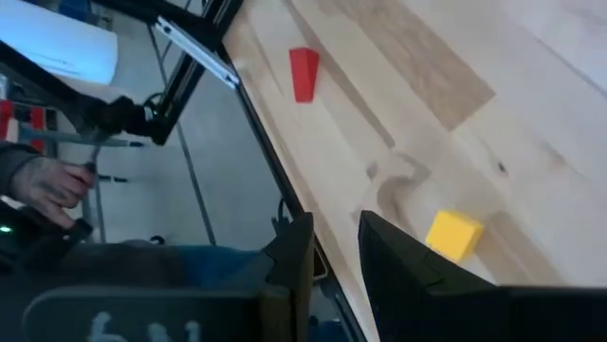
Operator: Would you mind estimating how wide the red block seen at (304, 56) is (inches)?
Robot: 1.2 in
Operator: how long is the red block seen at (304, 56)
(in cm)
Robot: 6.4 cm
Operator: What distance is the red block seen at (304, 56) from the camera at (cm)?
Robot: 37.2 cm
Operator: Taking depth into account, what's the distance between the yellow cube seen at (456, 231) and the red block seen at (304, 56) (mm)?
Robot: 258 mm
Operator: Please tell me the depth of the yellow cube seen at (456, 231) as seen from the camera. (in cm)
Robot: 23.2 cm
